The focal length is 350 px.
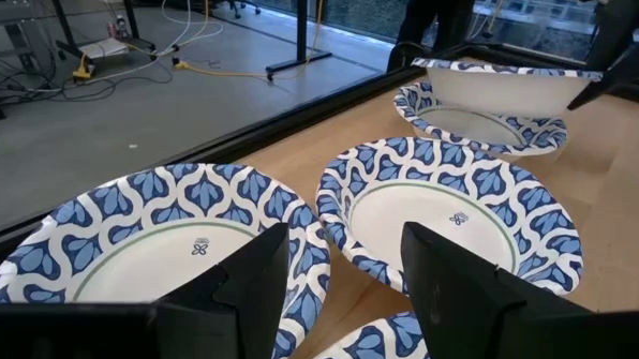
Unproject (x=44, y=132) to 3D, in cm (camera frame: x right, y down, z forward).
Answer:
(-156.1, -26.8, 193.4)

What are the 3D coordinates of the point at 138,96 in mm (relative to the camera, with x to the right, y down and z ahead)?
(-1227, -561, 2332)

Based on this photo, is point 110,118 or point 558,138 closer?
point 558,138

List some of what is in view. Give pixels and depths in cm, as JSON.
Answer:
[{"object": "metal stand", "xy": [299, 31], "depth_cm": 291.7}]

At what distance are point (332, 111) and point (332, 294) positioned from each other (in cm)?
26.5

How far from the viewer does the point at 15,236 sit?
239 mm

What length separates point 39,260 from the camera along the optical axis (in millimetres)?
201

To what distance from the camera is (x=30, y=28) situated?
2395 mm

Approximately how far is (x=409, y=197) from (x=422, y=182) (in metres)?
0.026

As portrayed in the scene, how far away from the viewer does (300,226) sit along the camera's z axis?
23.9cm

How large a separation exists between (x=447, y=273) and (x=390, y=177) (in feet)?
0.831

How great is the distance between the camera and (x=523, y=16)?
2.777 metres

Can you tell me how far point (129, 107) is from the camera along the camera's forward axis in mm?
2207

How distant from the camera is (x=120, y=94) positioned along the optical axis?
2331 mm

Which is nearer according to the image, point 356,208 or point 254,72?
point 356,208

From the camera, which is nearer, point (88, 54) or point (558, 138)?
point (558, 138)

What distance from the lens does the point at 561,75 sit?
29.1 cm

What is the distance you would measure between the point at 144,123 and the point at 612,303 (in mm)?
2256
